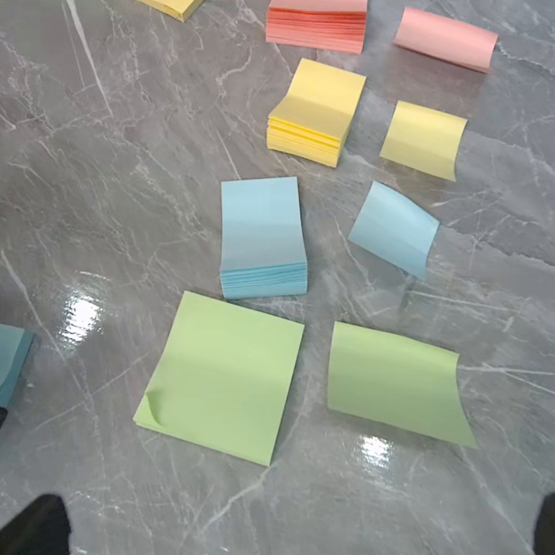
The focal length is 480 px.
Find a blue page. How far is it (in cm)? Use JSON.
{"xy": [396, 231], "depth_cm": 32.0}
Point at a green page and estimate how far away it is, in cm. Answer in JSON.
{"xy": [391, 378], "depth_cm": 28.8}
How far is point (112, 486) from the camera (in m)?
0.266
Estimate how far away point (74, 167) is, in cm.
34.0
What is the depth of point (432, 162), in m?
0.343
